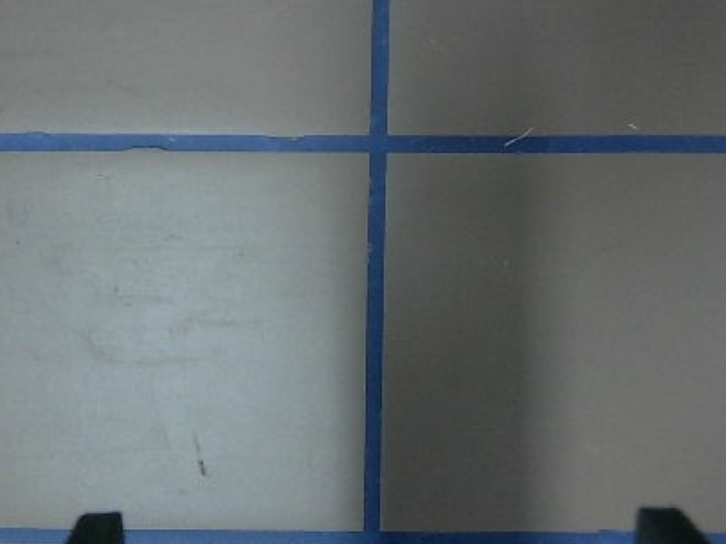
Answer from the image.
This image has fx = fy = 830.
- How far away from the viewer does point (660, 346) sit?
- About 50.5 centimeters
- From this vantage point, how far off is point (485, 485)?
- About 51.6 centimeters
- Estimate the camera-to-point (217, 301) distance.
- About 48.8 centimeters
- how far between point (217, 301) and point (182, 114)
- About 11.1 centimeters
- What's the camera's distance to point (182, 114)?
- About 46.8 centimeters
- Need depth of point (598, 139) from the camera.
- About 48.2 centimeters
